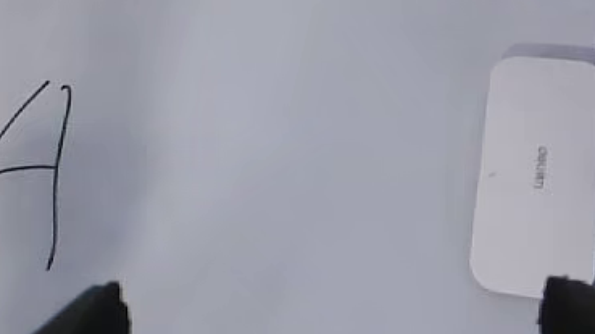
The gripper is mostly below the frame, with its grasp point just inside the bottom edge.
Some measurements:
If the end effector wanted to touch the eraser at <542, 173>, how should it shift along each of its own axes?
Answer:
120 mm right, then 107 mm down, then 284 mm forward
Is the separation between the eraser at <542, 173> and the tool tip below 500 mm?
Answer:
Yep
